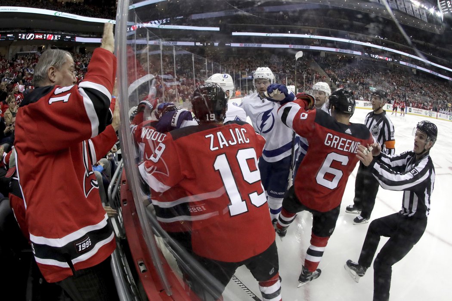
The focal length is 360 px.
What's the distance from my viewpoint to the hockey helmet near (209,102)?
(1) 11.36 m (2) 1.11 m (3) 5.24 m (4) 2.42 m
4
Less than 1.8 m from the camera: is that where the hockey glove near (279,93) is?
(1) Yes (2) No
2
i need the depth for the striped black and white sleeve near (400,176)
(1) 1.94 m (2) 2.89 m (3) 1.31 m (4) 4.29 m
2
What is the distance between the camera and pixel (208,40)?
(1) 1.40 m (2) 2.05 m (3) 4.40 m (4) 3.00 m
4
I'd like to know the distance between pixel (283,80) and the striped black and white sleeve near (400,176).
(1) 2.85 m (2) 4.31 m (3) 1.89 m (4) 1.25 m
4
